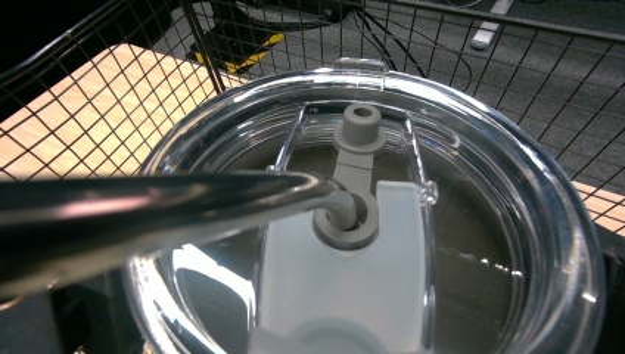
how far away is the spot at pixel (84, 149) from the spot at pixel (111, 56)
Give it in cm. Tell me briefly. Around 15.8cm, point to point.
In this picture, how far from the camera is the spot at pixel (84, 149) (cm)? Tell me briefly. The camera is 34.5cm from the spot at pixel (84, 149).
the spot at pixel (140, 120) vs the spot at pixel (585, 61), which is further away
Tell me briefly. The spot at pixel (585, 61), I'd say.
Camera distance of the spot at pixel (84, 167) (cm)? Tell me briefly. Its depth is about 33.2cm.
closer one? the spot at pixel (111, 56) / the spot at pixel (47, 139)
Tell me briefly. Looks like the spot at pixel (47, 139).
